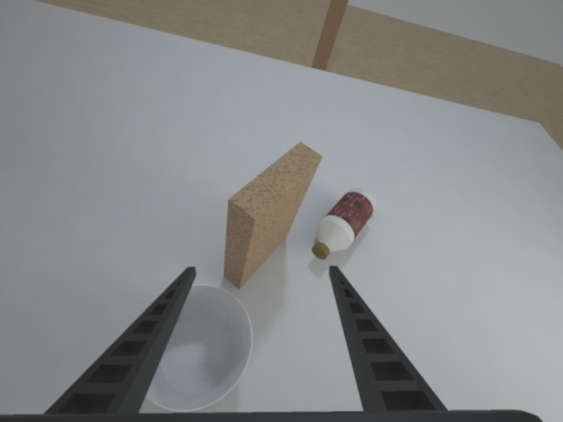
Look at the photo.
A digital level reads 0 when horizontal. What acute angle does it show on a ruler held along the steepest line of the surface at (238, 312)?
84°

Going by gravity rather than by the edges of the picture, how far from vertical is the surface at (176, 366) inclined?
90°

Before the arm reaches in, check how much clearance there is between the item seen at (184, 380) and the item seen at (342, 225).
16.8 centimetres

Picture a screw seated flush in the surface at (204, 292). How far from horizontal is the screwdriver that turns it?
5°

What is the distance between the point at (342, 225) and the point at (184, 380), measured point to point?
32.5 centimetres

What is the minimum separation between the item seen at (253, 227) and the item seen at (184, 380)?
3.7 centimetres

